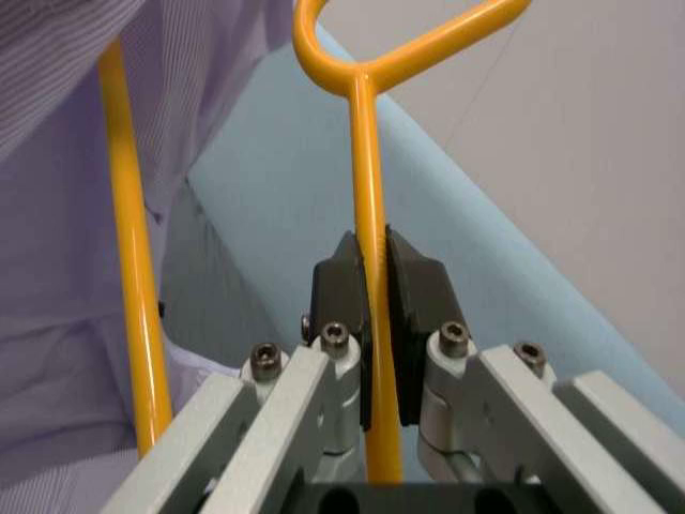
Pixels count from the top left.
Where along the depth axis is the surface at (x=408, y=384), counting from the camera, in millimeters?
The camera is 99 millimeters from the surface at (x=408, y=384).
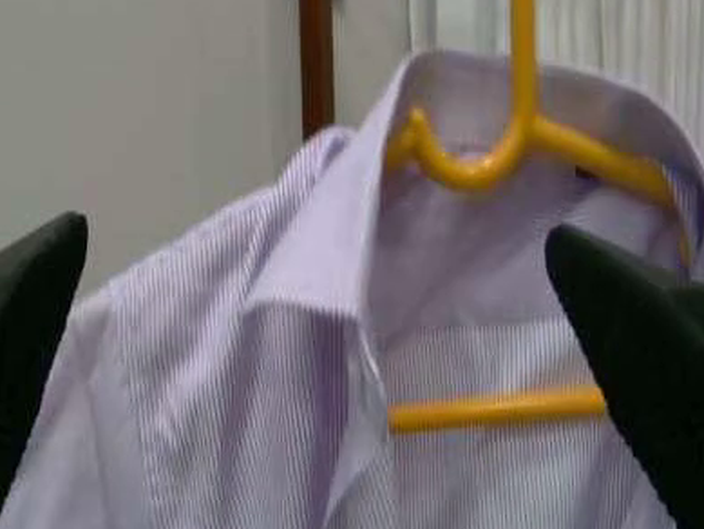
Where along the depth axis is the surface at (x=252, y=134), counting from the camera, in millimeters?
The camera is 861 millimeters from the surface at (x=252, y=134).
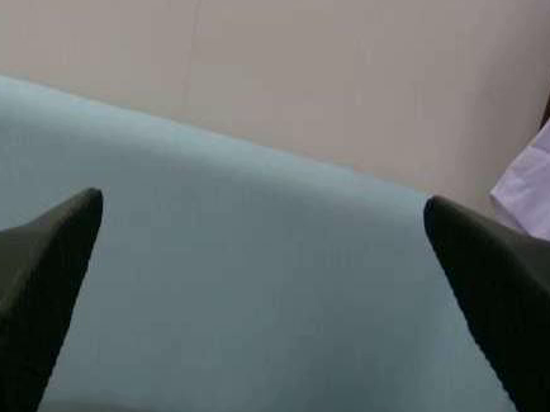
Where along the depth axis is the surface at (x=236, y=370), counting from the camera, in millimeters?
The camera is 395 millimeters from the surface at (x=236, y=370).
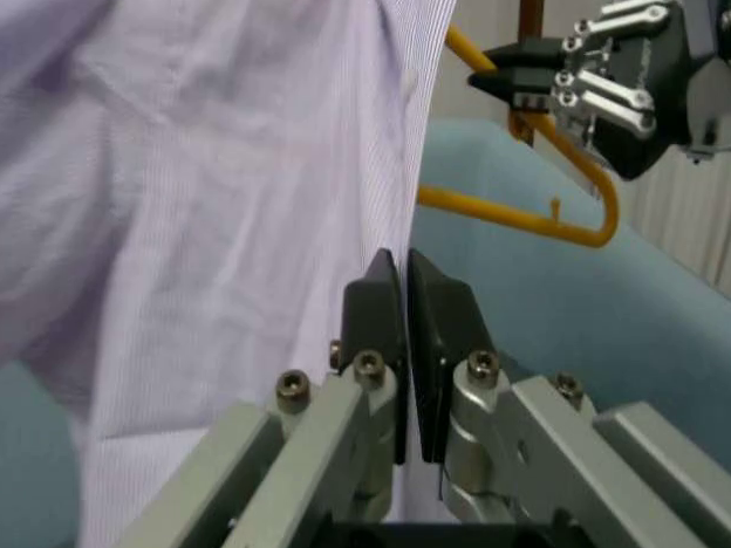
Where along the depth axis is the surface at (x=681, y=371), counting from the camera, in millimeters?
The camera is 440 millimeters from the surface at (x=681, y=371).
